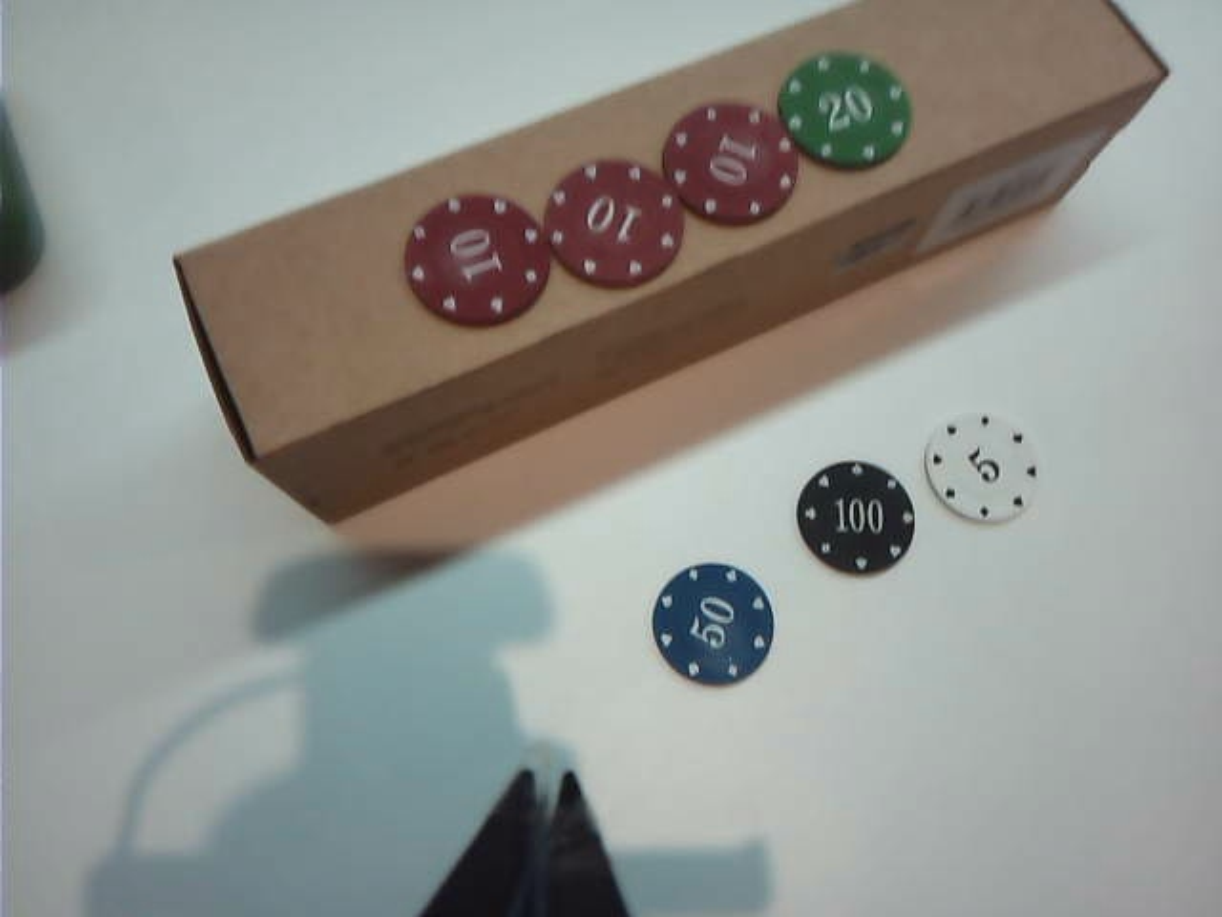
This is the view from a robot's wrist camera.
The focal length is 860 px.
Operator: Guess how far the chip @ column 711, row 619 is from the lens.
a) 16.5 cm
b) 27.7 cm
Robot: b
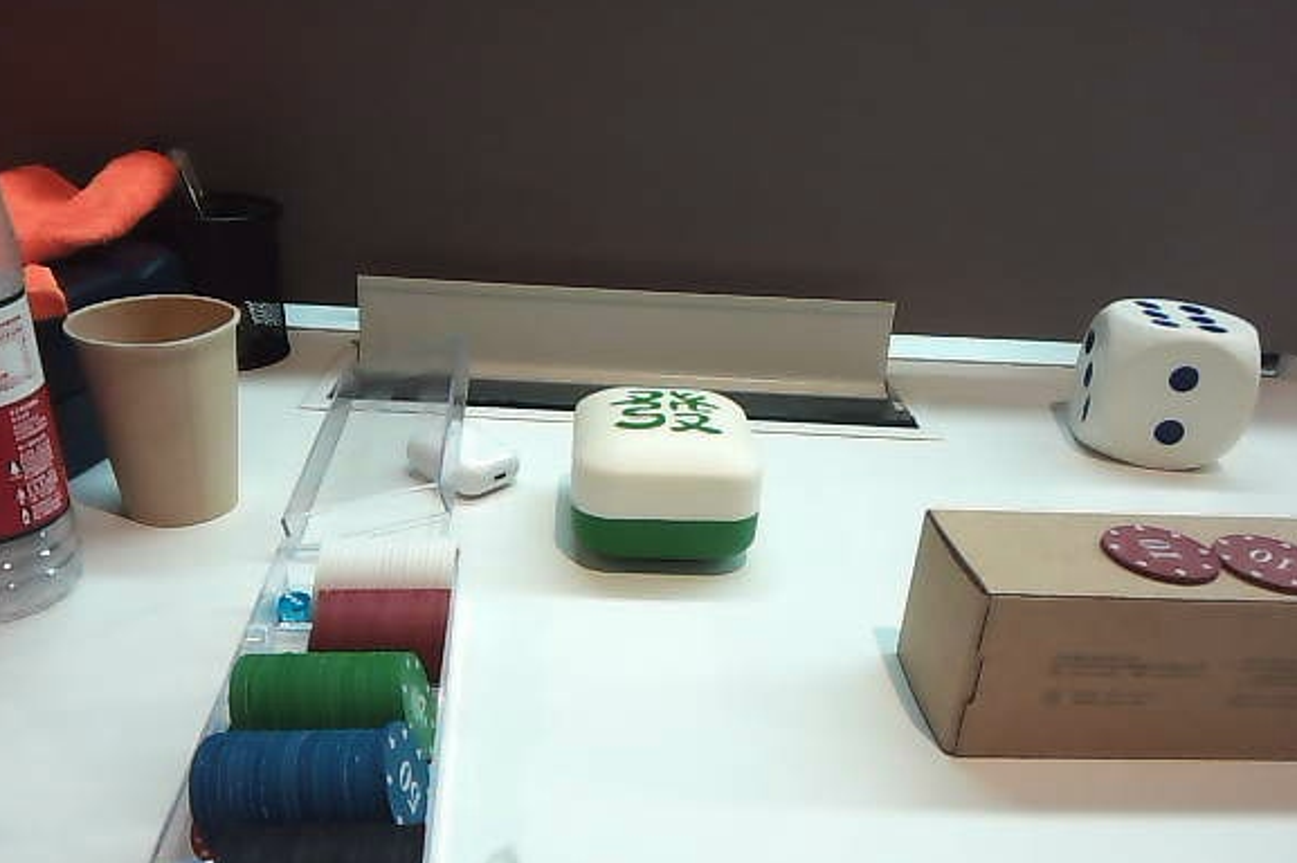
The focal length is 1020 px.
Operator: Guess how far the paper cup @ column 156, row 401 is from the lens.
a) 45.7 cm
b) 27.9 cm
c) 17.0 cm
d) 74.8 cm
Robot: a
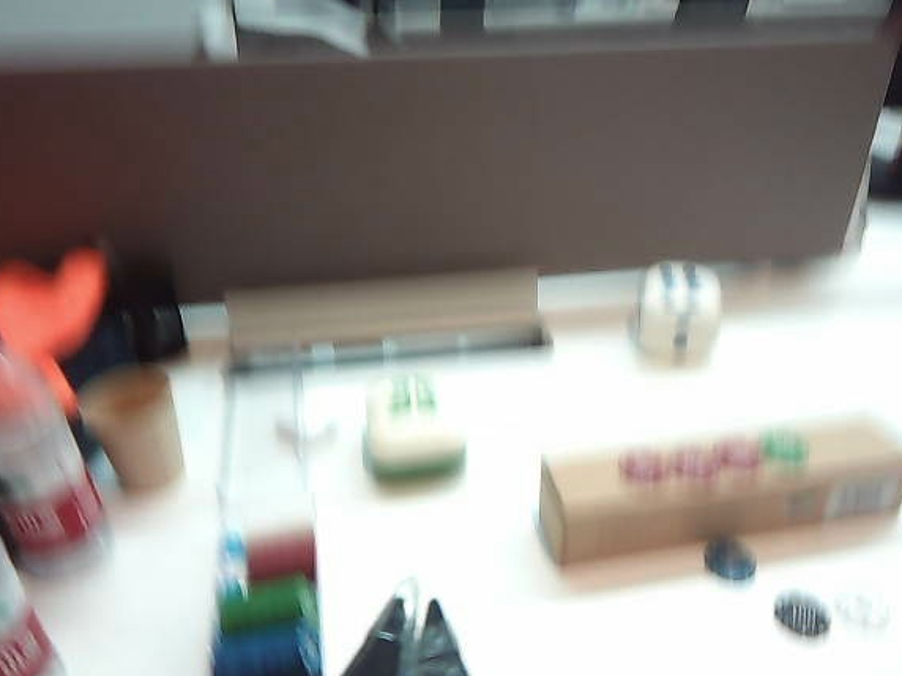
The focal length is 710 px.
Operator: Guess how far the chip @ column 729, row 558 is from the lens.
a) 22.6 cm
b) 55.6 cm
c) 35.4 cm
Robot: b
